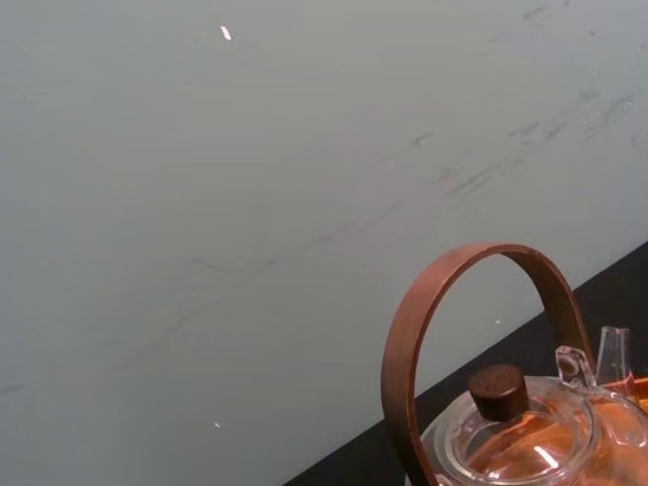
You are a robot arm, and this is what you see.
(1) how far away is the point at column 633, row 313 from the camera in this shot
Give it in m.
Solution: 0.425m.
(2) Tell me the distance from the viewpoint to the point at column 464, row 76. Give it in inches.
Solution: 16.6in.
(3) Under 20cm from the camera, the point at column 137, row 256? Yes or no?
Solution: No.
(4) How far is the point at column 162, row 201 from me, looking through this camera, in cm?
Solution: 37.2cm.
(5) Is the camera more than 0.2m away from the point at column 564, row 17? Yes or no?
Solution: Yes.
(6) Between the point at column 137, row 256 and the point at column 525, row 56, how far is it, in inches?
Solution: 15.4in.
